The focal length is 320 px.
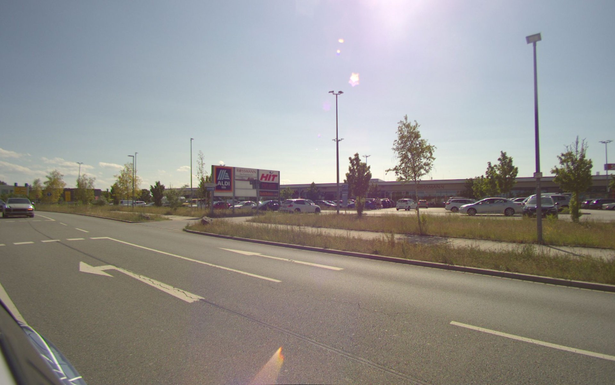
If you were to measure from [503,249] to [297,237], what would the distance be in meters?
6.77

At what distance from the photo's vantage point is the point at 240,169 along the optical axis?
31.3 meters

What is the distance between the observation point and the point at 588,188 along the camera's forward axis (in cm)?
1613

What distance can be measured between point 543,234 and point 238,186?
81.4ft

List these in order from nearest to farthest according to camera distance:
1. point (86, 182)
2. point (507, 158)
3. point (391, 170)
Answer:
point (391, 170), point (507, 158), point (86, 182)

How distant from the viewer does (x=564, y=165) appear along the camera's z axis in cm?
1663

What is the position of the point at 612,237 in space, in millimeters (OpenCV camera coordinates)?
(10935, 1582, 11283)

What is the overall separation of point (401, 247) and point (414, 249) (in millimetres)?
1131

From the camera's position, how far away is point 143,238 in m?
13.4

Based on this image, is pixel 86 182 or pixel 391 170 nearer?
pixel 391 170

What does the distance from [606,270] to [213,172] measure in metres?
26.9

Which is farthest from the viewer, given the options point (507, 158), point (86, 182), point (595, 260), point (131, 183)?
point (86, 182)

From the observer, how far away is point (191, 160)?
156 feet

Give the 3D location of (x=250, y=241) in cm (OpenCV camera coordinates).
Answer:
(-199, 187, 1226)

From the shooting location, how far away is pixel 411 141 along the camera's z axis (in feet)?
53.1

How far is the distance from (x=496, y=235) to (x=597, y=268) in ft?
14.5

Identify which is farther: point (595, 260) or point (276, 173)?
point (276, 173)

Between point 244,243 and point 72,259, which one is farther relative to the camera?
point 244,243

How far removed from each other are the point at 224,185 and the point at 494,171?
32.2 m

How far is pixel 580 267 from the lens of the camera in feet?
24.6

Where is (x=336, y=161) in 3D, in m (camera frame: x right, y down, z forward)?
(2.93, -2.49, 27.37)

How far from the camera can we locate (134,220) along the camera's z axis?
77.9 ft

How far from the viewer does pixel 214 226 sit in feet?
58.2
